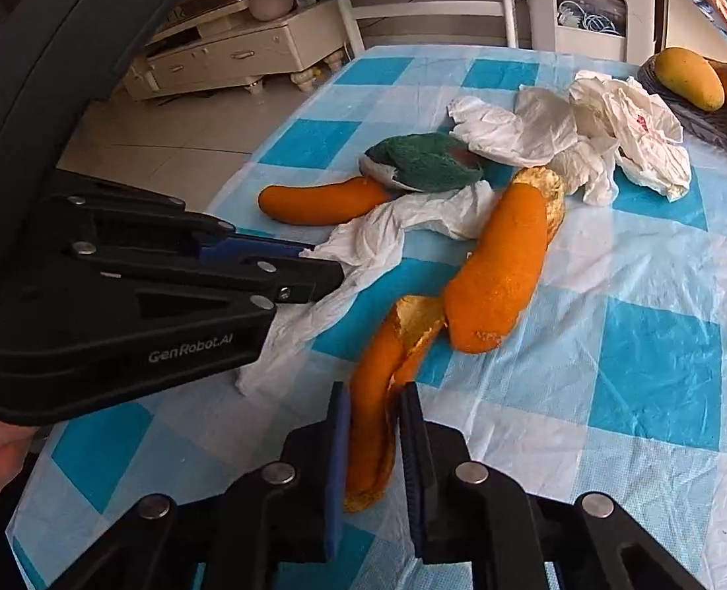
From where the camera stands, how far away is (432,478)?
0.08 m

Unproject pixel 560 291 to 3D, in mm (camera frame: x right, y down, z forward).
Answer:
(79, -2, 149)

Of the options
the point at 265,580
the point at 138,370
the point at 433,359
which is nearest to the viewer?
the point at 265,580

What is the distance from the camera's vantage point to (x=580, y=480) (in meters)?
0.11

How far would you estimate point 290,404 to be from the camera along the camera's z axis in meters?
0.15

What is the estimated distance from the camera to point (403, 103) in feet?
0.87

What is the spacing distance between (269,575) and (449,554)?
3.3 centimetres

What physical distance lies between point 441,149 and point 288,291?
101 millimetres

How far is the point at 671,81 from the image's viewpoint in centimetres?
20.0

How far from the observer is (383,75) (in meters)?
0.30

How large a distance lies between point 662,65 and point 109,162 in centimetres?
212.6

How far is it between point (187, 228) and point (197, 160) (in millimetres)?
1333

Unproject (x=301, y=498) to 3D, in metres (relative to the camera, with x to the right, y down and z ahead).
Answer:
(-0.013, 0.040, 0.073)

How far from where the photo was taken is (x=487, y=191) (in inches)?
6.80

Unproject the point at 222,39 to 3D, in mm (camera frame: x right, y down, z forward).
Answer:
(-576, -1029, 1336)

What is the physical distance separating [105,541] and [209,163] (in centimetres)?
135.8

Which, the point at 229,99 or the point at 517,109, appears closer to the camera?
the point at 517,109

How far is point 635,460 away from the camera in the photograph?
0.10 metres

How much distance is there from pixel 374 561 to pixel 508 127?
0.688 feet

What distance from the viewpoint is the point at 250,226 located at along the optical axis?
0.22m

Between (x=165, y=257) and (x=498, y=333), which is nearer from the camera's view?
(x=165, y=257)

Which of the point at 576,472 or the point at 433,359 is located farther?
the point at 433,359

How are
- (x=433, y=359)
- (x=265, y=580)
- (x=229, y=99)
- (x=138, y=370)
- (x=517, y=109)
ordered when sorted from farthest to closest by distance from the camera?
(x=229, y=99) → (x=517, y=109) → (x=433, y=359) → (x=138, y=370) → (x=265, y=580)
